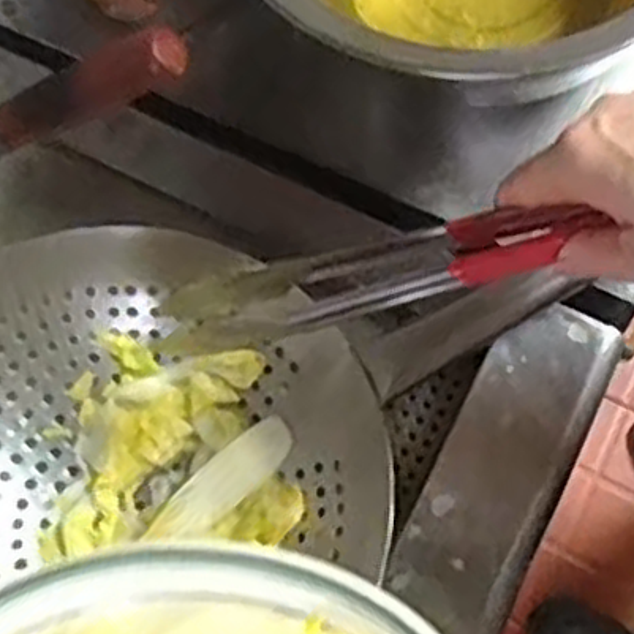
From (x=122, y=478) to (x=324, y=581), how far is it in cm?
22.6

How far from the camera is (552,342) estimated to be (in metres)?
0.58

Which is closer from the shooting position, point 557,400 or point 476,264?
point 476,264

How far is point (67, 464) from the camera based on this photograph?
628 mm

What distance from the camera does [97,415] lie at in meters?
0.63

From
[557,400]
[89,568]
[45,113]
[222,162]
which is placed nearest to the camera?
[89,568]

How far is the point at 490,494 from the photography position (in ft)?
1.88

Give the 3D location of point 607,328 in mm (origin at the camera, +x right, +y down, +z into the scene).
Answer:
(167, 7, 577)

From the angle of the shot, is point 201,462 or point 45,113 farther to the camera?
point 201,462

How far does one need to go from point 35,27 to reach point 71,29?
0.03m

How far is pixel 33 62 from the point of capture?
678 millimetres

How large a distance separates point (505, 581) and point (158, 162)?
336 millimetres

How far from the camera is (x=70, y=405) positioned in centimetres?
62.8

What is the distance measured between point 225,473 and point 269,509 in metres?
0.04

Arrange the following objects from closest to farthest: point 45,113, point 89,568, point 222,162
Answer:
point 89,568
point 45,113
point 222,162

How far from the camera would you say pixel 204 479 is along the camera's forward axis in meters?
0.61

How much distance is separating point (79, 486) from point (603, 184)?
0.37 metres

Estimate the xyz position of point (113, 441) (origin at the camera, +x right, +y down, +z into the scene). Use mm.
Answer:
(-115, 70, 625)

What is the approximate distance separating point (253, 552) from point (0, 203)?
35.5 centimetres

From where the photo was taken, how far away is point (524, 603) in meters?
1.23

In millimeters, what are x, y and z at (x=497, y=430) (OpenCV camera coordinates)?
(102, 64, 579)

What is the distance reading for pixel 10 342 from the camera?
614 millimetres

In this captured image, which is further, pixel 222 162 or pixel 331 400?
pixel 222 162
